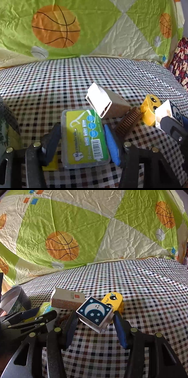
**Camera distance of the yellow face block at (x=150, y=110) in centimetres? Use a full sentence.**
The camera sees the yellow face block at (x=150, y=110) at a depth of 15.5 cm.

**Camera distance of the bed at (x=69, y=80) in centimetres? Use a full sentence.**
The camera sees the bed at (x=69, y=80) at a depth of 23.8 cm.

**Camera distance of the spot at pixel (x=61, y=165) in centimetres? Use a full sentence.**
The camera sees the spot at pixel (x=61, y=165) at a depth of 9.7 cm.

